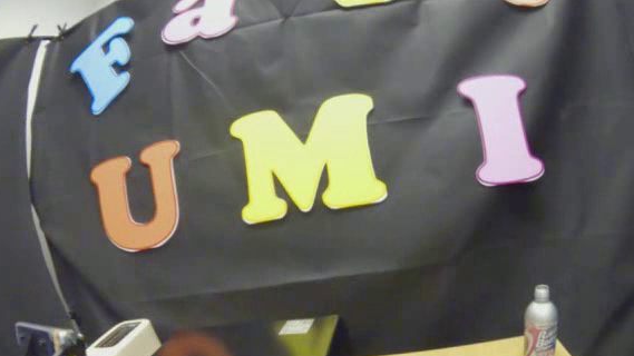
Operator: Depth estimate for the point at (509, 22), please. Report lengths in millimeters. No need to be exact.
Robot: 708 mm
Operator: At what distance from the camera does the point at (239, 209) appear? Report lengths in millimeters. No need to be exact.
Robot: 832 mm
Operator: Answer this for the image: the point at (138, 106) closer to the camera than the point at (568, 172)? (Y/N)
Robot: N
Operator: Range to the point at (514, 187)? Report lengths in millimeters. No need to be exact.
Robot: 692 mm
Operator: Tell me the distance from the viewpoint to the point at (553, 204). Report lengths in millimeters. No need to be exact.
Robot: 666 mm
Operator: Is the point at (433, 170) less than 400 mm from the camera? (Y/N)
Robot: N
